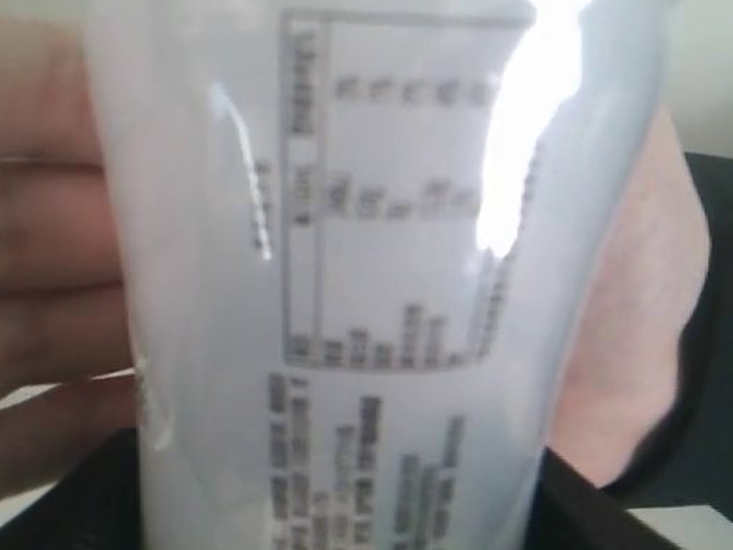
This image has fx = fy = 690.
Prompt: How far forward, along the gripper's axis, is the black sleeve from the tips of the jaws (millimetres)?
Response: 26 millimetres

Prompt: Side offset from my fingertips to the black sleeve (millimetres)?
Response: 84 millimetres right

